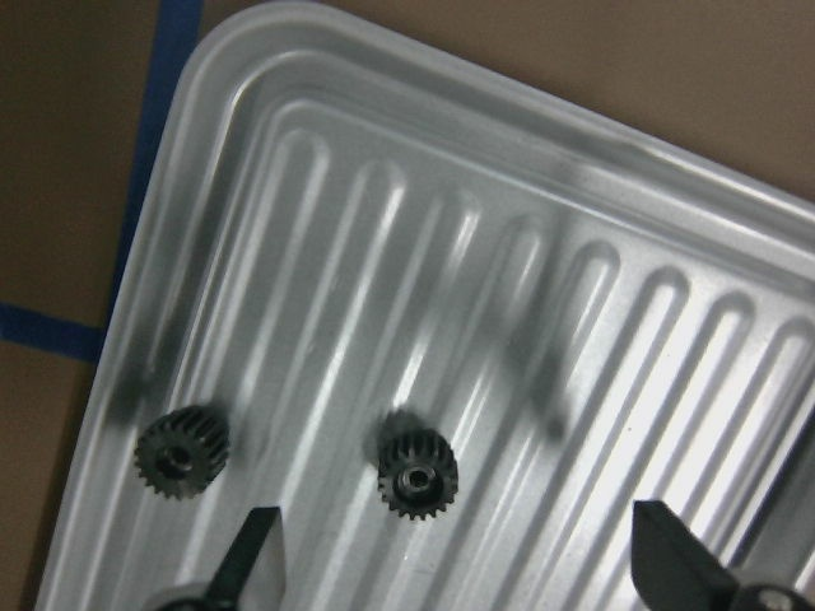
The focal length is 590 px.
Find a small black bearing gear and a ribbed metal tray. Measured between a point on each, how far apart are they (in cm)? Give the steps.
Small black bearing gear: at (182, 451), depth ≈ 15.4 cm
Ribbed metal tray: at (383, 228), depth ≈ 15.5 cm
Offset across the image ≈ 7.8 cm
Depth offset = 15.5 − 15.4 = 0.1 cm
Distance = √(offset across the image² + depth offset²) = √(7.8² + 0.1²) = 7.8 cm
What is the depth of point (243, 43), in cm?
14.2
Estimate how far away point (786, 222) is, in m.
0.160
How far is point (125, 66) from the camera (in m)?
0.145
